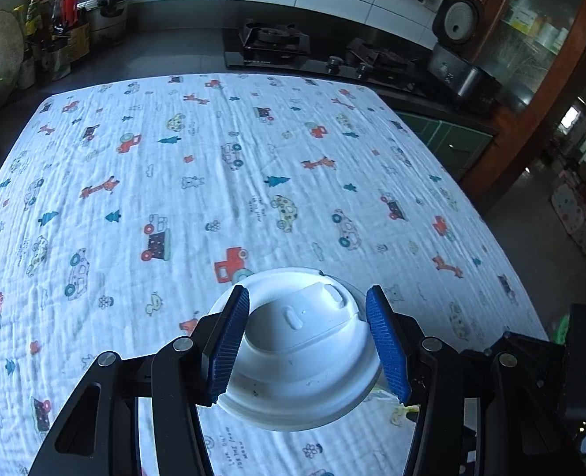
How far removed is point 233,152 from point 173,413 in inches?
12.74

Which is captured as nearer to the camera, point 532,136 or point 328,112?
point 328,112

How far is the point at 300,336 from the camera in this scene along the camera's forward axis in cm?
11.1

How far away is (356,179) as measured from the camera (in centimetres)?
35.4

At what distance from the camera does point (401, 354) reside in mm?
70

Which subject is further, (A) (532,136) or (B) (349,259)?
(A) (532,136)

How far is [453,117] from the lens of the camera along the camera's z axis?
76.1 cm

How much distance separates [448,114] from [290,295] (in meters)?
0.925

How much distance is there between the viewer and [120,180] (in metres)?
0.267

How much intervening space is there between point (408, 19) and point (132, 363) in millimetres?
1411

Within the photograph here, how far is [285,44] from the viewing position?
659 millimetres

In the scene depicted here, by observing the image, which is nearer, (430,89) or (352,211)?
(352,211)

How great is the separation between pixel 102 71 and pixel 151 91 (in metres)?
0.242

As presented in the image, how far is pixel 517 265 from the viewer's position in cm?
152.6

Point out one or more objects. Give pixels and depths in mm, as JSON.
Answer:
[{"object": "printed cloth", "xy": [261, 184], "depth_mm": 310}]

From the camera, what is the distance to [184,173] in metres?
0.294

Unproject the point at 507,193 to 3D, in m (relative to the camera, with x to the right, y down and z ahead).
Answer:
(2.192, -0.423, 2.122)

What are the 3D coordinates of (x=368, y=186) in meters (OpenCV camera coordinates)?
(0.101, -0.069, 0.352)
